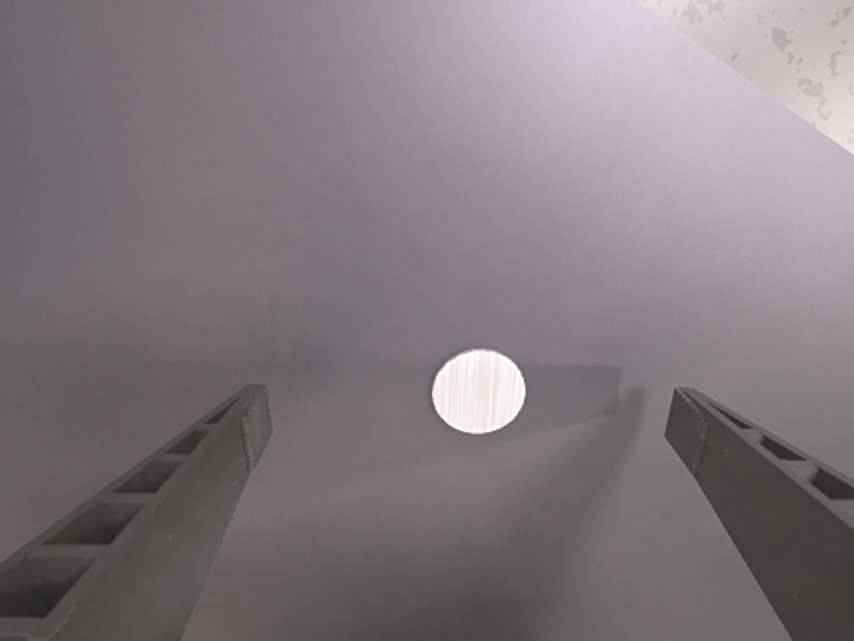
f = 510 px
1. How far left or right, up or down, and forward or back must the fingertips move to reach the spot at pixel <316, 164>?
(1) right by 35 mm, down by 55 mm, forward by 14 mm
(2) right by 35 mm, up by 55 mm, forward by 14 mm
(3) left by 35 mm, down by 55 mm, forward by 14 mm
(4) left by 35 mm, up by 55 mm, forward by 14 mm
(4) left by 35 mm, up by 55 mm, forward by 14 mm
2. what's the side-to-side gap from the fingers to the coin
Right by 3 mm
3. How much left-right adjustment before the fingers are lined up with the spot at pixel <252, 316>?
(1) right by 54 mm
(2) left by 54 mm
(2) left by 54 mm
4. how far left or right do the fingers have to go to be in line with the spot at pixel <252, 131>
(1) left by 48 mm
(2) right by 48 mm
(1) left by 48 mm
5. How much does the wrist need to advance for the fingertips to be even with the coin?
10 mm
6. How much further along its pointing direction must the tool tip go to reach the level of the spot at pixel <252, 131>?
14 mm
